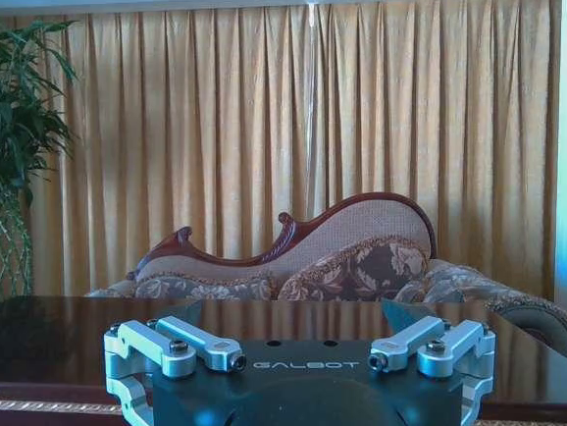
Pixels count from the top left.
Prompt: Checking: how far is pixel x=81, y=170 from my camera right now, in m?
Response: 2.697 m.

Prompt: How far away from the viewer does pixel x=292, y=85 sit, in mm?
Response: 2604 mm.

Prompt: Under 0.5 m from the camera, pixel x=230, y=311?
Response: No.

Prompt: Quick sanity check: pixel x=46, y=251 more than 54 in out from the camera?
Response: Yes.

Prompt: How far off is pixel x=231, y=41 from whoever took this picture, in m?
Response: 2.614 m.

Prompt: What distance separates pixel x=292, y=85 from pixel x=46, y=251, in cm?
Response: 212.0 cm.

